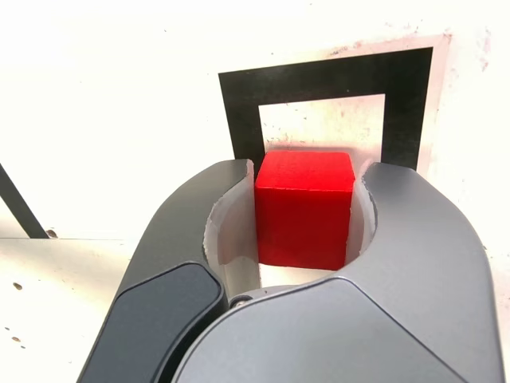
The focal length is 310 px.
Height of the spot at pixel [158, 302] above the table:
11.8 cm.
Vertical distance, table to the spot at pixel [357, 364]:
12.8 cm.
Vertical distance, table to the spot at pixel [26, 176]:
0.0 cm.
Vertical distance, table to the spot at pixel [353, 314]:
11.9 cm.
